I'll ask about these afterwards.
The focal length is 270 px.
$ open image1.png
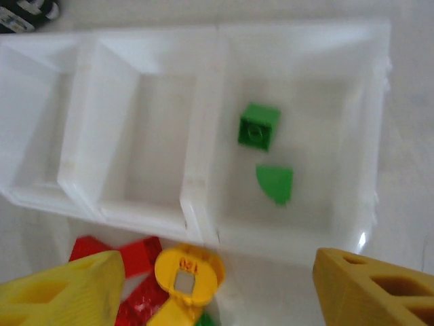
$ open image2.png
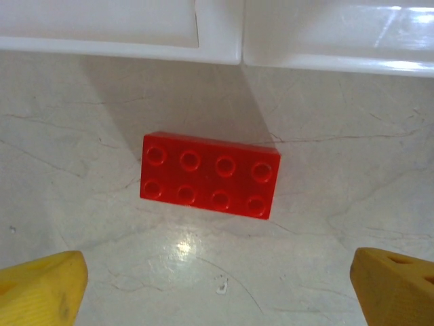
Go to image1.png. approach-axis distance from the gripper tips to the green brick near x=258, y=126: 16.7 centimeters
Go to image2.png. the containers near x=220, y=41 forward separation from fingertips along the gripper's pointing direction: 3.1 centimeters
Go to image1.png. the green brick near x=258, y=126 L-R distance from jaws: right: 3.9 centimeters
